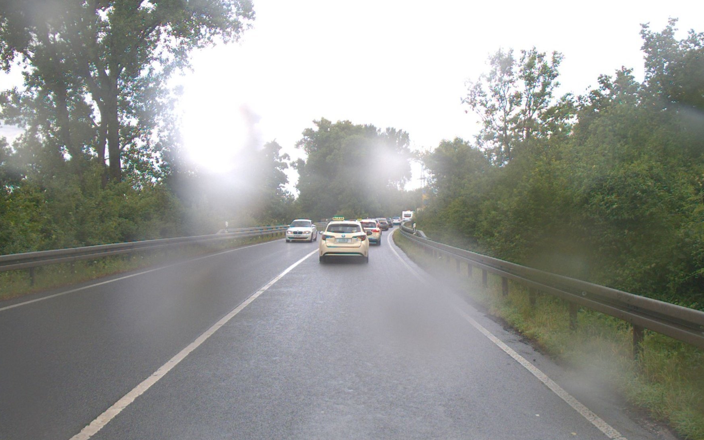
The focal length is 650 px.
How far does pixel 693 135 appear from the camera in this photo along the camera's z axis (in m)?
13.4

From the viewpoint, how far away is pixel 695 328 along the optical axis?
561 centimetres

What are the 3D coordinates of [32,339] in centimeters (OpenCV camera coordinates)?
(-398, 142, 811)

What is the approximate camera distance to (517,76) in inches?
1339

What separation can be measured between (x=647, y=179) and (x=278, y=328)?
5980mm

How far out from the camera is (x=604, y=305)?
7.51 meters

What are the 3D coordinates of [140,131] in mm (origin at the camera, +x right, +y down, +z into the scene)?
(-13743, -5522, 42231)

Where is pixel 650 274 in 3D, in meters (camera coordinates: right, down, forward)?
(4.35, 0.75, 9.35)

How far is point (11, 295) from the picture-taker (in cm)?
1234

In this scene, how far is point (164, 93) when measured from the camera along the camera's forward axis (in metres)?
47.0

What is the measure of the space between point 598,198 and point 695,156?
376cm

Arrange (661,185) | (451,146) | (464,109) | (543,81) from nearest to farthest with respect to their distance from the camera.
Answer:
1. (661,185)
2. (543,81)
3. (464,109)
4. (451,146)

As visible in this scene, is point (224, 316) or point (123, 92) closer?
point (224, 316)

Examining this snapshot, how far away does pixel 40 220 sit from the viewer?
20646 millimetres

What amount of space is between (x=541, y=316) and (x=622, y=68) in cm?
1498

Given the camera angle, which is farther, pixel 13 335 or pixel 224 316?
pixel 224 316

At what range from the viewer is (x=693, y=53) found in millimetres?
13256

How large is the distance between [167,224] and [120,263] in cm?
1136

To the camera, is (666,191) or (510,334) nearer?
(510,334)

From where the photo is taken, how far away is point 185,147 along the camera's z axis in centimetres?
4756

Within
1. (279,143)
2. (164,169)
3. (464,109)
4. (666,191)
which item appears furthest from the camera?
(279,143)

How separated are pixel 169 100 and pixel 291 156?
1568cm

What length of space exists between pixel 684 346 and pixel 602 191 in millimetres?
4781
